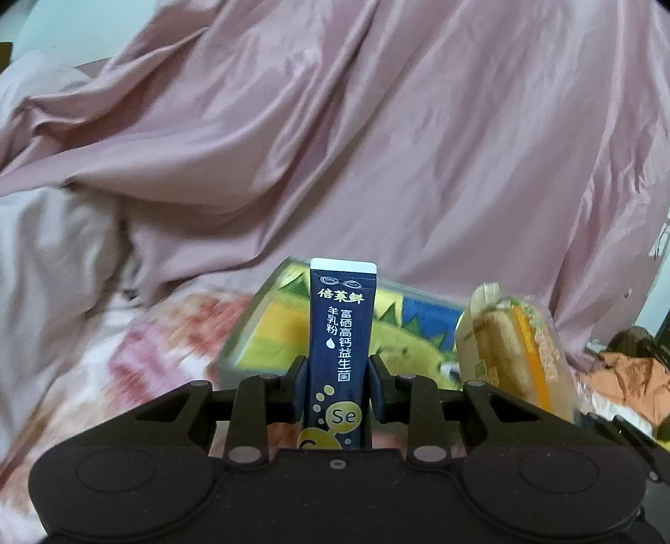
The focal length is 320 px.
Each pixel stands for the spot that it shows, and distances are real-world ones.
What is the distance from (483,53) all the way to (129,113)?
0.56m

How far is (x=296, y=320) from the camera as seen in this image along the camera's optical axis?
0.34 meters

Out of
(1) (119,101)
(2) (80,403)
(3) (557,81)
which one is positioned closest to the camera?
(2) (80,403)

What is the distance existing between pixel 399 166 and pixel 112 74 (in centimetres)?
44.6

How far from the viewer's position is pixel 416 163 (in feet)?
1.57

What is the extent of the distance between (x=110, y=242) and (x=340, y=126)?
0.30m

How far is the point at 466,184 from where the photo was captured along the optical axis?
0.45 meters

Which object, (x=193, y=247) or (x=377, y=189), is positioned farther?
(x=377, y=189)

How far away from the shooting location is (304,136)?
0.37m

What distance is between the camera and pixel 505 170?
1.397 feet

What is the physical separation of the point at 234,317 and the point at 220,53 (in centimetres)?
35.2

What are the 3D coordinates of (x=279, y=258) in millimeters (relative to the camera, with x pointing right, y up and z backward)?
(-85, 21, -484)

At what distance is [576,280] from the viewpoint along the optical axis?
1.718 ft

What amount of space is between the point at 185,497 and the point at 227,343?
7.73 inches

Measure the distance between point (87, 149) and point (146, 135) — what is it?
6.6 cm

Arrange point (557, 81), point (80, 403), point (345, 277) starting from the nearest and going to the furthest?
point (345, 277) → point (80, 403) → point (557, 81)

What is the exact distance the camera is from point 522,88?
14.51 inches

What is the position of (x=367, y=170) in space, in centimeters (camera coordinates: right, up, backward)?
(5.2, 16.5, -49.3)

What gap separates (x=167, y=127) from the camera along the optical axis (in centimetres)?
34.2

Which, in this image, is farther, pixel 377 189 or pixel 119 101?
pixel 377 189

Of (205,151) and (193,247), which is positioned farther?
(193,247)

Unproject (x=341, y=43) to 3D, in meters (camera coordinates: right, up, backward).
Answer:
(0.008, 0.308, -0.343)

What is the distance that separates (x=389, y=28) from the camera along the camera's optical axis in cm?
31.0
